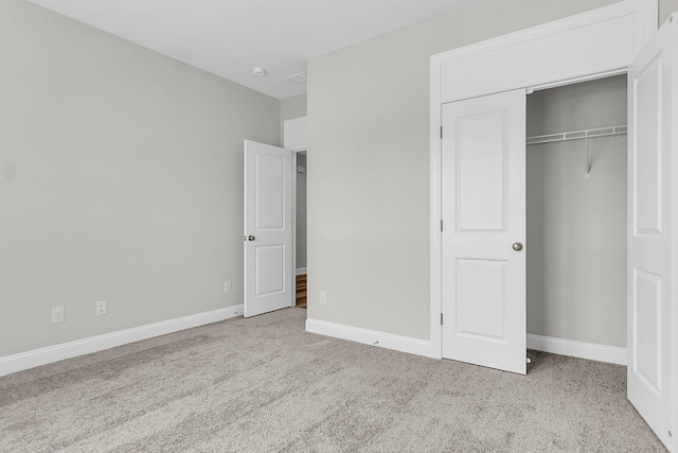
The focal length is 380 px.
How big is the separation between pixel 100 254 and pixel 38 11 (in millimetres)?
1978

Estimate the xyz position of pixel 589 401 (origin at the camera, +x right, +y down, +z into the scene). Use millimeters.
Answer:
(1484, 1035, 2227)

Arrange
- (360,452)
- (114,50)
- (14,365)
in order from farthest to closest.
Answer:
(114,50) → (14,365) → (360,452)

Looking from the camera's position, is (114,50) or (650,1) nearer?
(650,1)

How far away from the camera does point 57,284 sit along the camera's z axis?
3.04m

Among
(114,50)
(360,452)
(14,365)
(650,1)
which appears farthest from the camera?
(114,50)

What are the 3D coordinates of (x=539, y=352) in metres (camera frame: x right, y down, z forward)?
(1.66, 1.04, 3.11)

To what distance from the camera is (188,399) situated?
2.29 metres

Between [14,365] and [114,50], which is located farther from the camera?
[114,50]

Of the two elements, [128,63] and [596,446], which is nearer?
[596,446]

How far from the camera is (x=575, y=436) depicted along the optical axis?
1.87m

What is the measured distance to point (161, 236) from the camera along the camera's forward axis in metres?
3.81

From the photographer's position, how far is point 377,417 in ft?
6.77

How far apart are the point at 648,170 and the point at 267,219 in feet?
12.1

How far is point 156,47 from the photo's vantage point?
3650mm

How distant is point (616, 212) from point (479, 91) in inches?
54.7

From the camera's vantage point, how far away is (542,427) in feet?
6.44

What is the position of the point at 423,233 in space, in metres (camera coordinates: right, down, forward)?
(0.70, 0.06, 3.14)

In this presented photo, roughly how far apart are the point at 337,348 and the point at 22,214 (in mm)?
2678

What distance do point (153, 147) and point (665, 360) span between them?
164 inches

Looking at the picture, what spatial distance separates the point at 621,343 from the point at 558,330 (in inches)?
16.2

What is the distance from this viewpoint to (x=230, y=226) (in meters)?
4.52

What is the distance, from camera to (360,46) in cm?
354
